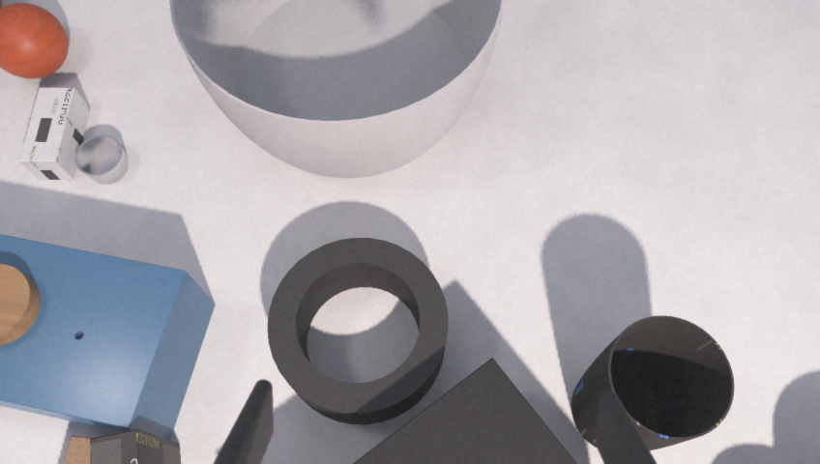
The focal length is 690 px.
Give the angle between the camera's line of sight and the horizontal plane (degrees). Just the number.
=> 67
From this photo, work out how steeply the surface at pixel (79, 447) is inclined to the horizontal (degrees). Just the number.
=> 0
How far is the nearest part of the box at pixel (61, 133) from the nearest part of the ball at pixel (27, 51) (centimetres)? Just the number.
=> 2
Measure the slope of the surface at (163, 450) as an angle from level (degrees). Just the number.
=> 90
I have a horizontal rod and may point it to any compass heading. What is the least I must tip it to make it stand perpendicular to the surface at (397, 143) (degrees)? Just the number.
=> 7
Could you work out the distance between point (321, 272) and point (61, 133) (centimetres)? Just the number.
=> 23
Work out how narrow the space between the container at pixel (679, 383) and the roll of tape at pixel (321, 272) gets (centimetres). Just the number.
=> 8
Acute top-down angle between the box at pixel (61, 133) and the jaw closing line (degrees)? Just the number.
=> 89
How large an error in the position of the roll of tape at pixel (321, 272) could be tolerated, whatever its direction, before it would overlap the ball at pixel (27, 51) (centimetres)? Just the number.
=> 27
